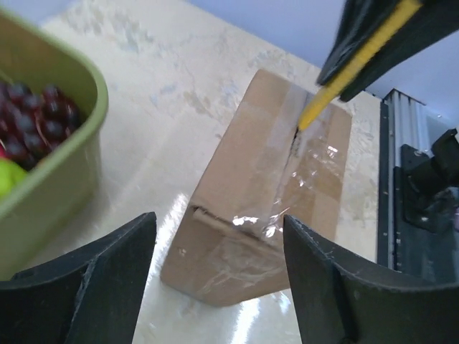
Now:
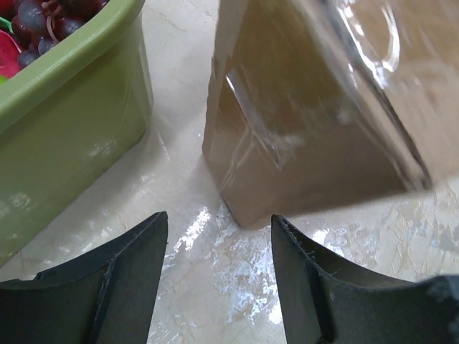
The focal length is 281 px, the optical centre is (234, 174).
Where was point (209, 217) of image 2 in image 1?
hidden
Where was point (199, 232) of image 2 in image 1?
hidden
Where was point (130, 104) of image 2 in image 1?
[91, 170]
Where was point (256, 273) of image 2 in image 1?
hidden
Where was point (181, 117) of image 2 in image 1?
[122, 176]
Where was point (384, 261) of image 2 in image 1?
hidden
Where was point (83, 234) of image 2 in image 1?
hidden
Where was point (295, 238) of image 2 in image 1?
on the gripper
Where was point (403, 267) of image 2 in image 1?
hidden
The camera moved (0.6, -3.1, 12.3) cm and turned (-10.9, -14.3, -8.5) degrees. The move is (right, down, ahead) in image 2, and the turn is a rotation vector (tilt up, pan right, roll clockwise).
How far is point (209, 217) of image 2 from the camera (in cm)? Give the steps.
Same point in image 1: hidden, so can't triangulate
Depth ≈ 27.2 cm
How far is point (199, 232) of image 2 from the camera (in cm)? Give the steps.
Same point in image 1: hidden, so can't triangulate
Depth ≈ 26.7 cm
